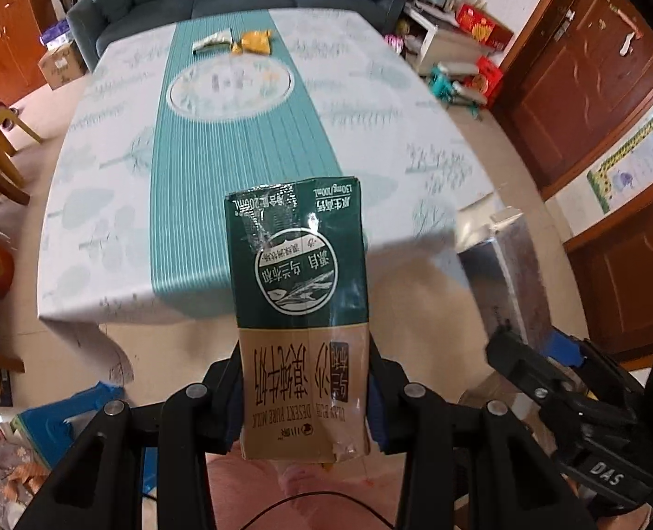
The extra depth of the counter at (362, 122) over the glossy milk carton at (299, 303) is 0.275 meters.
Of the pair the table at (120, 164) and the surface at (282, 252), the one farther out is the table at (120, 164).
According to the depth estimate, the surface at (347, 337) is 0.096 meters from the camera.
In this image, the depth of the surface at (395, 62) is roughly 0.476 meters.
